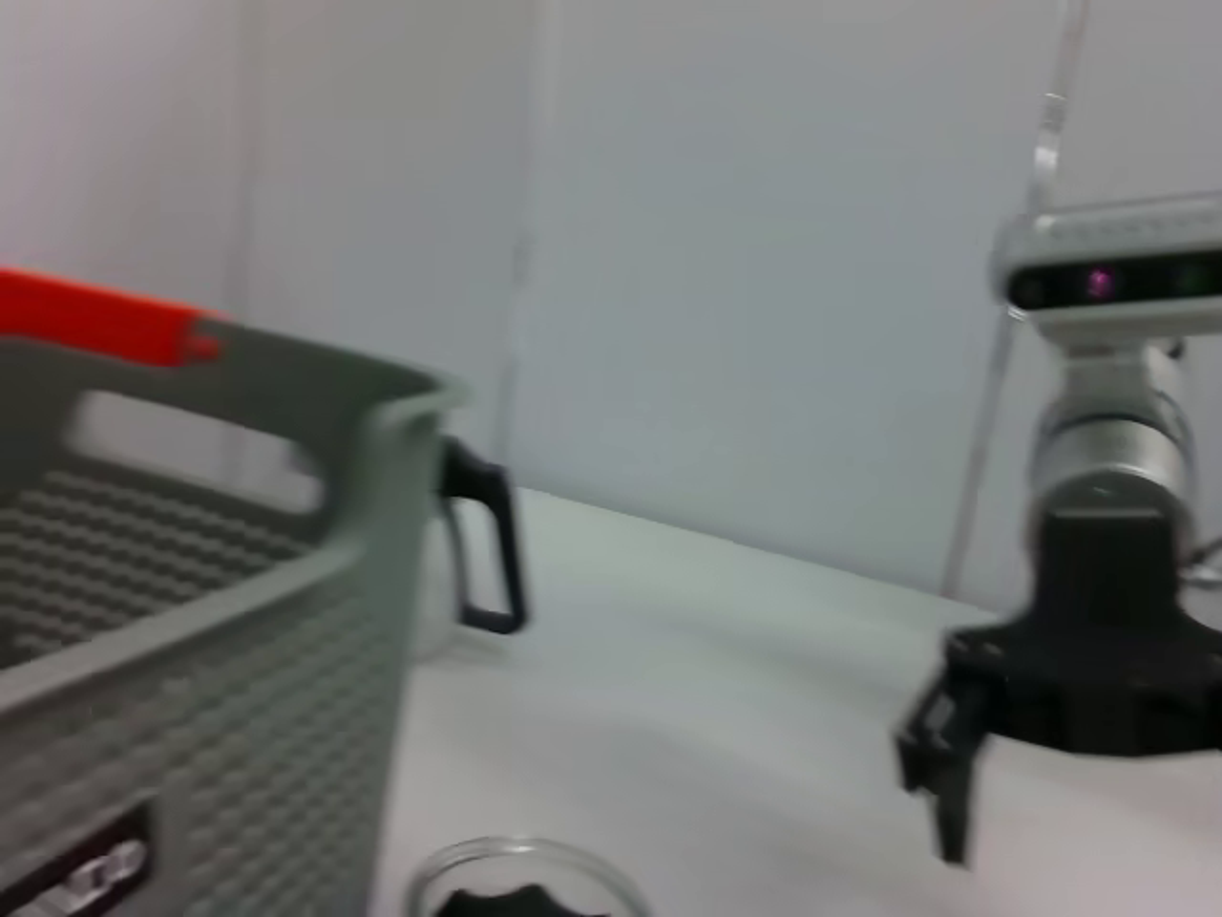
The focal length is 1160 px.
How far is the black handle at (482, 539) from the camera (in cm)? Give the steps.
Physical size ≈ 10.2 cm
Edge pixels: (470, 452), (495, 634)
Apparent size = √((495 - 470)² + (634 - 452)²) = 184 px
Depth = focal length × physical size / apparent size = 1160 × 10.2 / 184 = 64.3 cm
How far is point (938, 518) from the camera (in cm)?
90.5
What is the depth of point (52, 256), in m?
0.51
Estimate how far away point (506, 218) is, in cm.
93.0
